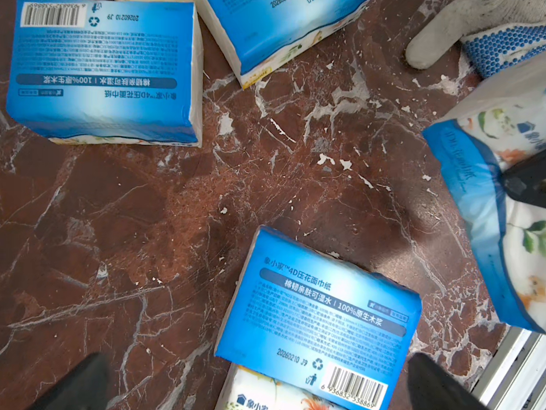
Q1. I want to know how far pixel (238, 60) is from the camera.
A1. 9.0 in

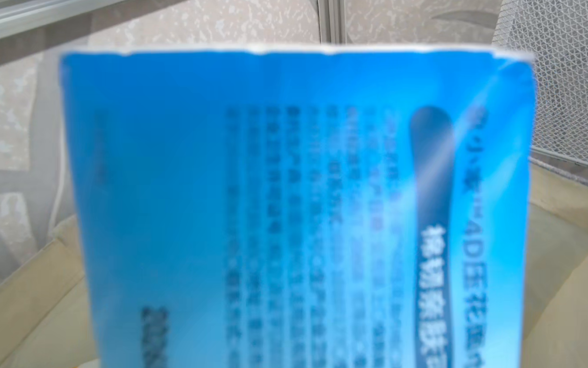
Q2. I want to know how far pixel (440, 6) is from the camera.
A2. 15.2 in

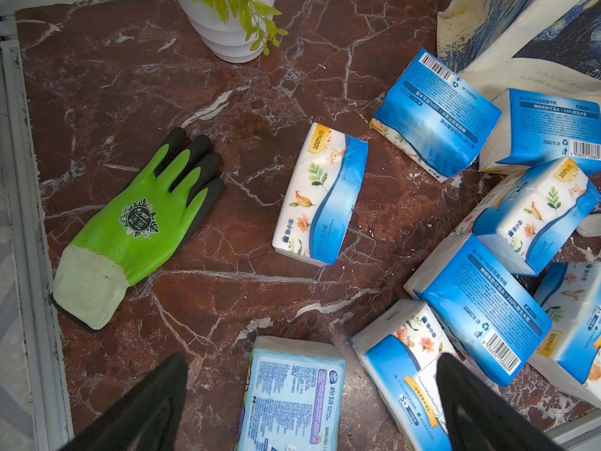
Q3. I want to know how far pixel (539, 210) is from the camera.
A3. 10.6 in

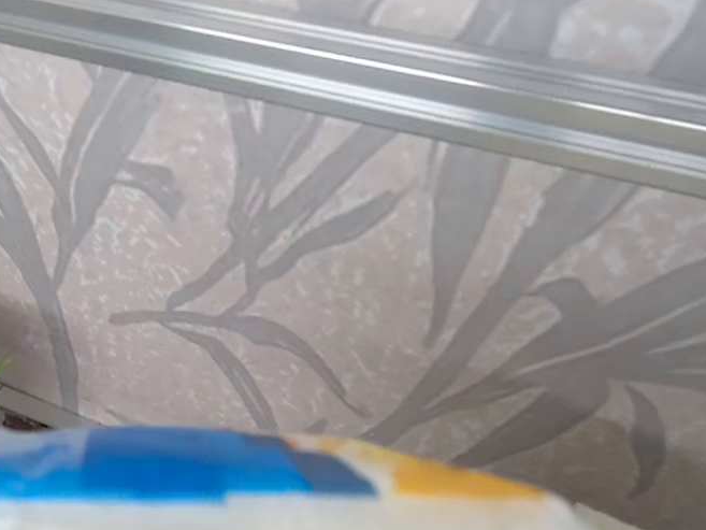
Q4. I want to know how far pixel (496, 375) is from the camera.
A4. 19.4 in

